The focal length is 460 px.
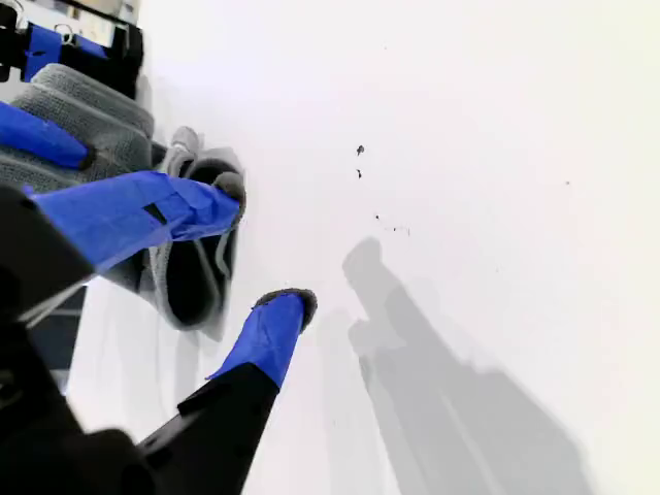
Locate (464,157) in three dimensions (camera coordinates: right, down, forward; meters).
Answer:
(0.035, -0.024, 0.125)

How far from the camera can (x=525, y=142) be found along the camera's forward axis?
0.111 m

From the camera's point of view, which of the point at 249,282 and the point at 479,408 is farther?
the point at 249,282

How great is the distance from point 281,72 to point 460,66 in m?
0.107

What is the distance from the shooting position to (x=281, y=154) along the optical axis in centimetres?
20.4

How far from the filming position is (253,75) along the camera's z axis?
0.237 meters

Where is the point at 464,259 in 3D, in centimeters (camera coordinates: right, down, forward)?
(3.4, 0.3, 12.0)

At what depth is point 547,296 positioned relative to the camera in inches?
4.02

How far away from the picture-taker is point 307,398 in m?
0.165

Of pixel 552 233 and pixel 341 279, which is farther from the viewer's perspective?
pixel 341 279

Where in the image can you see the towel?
[88,102]

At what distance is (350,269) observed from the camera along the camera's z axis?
6.13 inches

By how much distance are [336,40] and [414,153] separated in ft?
0.226

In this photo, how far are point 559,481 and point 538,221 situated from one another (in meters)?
0.055

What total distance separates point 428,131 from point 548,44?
0.037 metres

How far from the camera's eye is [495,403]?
10.8 centimetres

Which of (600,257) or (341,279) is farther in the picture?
(341,279)

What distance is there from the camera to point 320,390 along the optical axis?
160 mm
